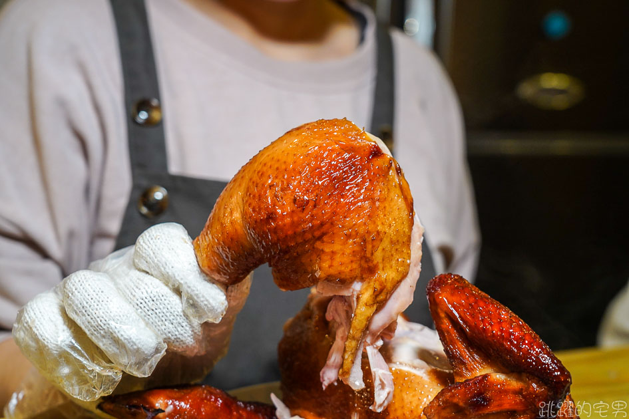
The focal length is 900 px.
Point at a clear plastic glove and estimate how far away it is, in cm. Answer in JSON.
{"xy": [131, 318], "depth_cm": 46.3}
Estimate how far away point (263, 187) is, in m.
0.463
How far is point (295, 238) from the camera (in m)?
0.462
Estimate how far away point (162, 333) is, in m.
0.474
